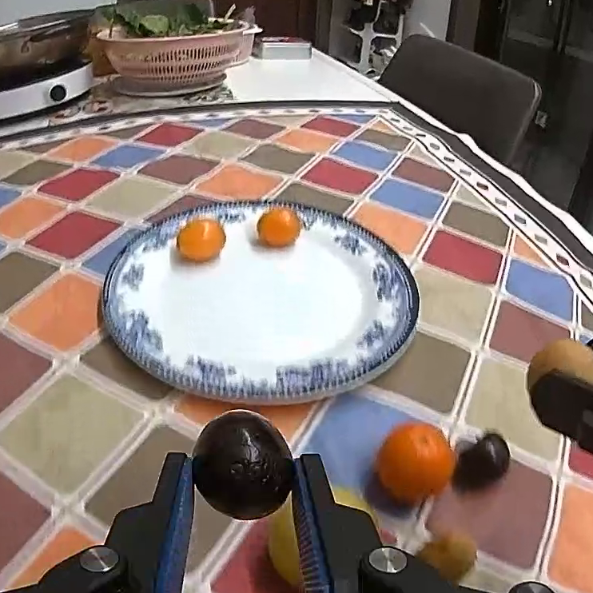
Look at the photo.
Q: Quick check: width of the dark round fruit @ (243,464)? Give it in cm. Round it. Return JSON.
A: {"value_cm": 3}
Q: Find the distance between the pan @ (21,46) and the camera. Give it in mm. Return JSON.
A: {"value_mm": 564}
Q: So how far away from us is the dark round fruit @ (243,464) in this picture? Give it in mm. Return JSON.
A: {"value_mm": 110}
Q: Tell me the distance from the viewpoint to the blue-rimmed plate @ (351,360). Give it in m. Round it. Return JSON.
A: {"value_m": 0.28}
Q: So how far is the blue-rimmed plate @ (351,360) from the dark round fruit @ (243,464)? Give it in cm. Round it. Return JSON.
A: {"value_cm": 19}
